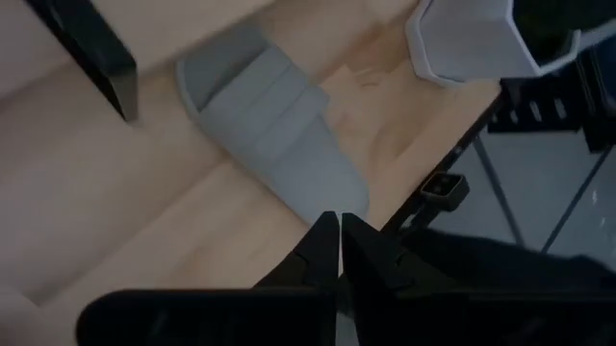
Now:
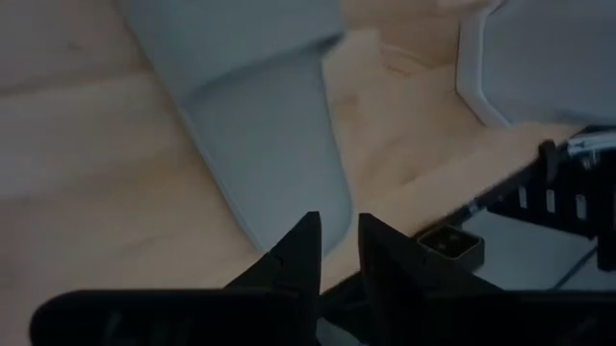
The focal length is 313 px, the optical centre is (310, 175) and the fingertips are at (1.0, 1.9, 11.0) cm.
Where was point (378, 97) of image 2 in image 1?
[362, 107]
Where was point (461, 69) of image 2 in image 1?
[414, 62]
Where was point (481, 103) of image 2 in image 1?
[436, 78]
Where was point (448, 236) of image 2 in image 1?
[440, 180]
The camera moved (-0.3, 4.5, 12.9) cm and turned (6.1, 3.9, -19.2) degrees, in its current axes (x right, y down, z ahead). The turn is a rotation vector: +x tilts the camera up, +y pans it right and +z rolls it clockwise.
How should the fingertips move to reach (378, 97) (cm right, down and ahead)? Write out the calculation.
Same point in image 1: (362, 107)
Lens distortion: small
Without the rotation = (362, 107) rotated by (-6.1, -3.9, 19.2) degrees = (354, 158)
Disparity in y = 158 − 97 = 61 px
Pixels from centre = 158 − 175 = -17 px
Depth = (focal length × move down − pixels from centre × move ahead) / disparity = (313 × 4.5 − (-17) × 12.9) / 61 = (1408.5 − (-219.3)) / 61 = 1627.8 / 61 = 26.7 cm
Right of the camera = (x − centre x) × depth / focal length = (378 − 310) × 26.7 / 313 = 5.8 cm
Down from the camera = (y − centre y) × depth / focal length = (97 − 175) × 26.7 / 313 = -6.7 cm
From the fingertips = (right, down, depth) − fingertips = (5.8, -6.7, 26.7) − (1.0, 1.9, 11.0) = (4.8, -8.6, 15.7) cm
Between the fingers? no
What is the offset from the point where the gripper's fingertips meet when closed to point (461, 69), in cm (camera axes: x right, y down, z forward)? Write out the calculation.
Same point in image 1: (414, 62)
Lens distortion: small
Without the rotation = (414, 62) rotated by (-6.1, -3.9, 19.2) degrees = (413, 135)
Disparity in y = 135 − 69 = 66 px
Pixels from centre = 135 − 175 = -40 px
Depth = (focal length × move down − pixels from centre × move ahead) / disparity = (313 × 4.5 − (-40) × 12.9) / 66 = (1408.5 − (-516)) / 66 = 1924.5 / 66 = 29.2 cm
Right of the camera ≈ 14.3 cm
Down from the camera ≈ -10.0 cm
From the fingertips = (right, down, depth) − fingertips = (14.3, -10.0, 29.2) − (1.0, 1.9, 11.0) = (13.3, -11.9, 18.2) cm
Between the fingers? no
